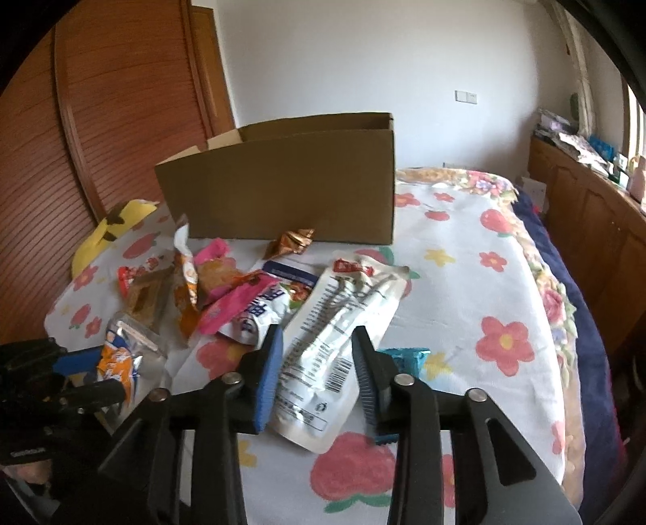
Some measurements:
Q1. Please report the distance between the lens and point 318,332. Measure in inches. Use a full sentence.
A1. The distance between the lens and point 318,332 is 6 inches.

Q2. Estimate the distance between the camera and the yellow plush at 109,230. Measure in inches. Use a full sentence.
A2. The distance from the camera to the yellow plush at 109,230 is 23 inches.

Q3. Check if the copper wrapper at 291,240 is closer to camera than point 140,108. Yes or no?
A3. Yes.

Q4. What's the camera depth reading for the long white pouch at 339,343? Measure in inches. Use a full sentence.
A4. The long white pouch at 339,343 lies at roughly 6 inches from the camera.

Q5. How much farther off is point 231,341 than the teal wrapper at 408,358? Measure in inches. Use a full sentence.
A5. Point 231,341 is more remote from the camera than the teal wrapper at 408,358 by 2 inches.

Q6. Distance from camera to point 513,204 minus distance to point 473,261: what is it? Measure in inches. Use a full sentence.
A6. The extra depth of point 513,204 over point 473,261 is 23 inches.

